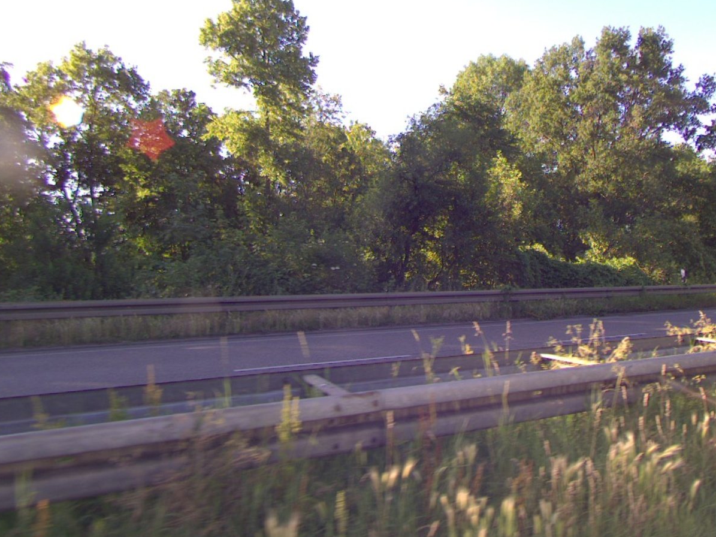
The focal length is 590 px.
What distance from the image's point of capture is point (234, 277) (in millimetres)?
16429

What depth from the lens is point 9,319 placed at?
475 inches

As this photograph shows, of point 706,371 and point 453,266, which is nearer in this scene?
point 706,371

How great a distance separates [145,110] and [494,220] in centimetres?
3063

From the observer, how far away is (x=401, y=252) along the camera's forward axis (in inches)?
784

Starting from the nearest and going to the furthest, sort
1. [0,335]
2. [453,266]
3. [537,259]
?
[0,335] → [453,266] → [537,259]

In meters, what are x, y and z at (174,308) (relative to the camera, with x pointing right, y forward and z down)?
(-3.77, 12.58, 0.79)

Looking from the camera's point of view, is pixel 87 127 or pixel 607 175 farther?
pixel 87 127

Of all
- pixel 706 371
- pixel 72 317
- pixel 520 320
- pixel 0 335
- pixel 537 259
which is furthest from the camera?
pixel 537 259

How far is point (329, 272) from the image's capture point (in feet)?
55.6

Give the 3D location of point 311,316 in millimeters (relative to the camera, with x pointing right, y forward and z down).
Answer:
(-1040, 13567, 1048)

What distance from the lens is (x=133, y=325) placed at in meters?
12.0

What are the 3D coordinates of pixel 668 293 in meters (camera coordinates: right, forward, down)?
(10.54, 19.31, 0.82)

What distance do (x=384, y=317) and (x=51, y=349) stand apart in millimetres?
7067

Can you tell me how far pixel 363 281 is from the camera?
17135 mm

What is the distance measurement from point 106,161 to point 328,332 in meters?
43.7

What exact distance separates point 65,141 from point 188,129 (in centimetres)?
1371

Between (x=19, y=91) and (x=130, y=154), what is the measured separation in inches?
412

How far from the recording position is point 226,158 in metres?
43.1

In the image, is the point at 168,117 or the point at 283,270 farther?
the point at 168,117

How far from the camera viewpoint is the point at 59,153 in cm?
5341

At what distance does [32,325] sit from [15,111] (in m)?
46.1

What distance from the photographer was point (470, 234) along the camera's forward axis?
67.9 ft
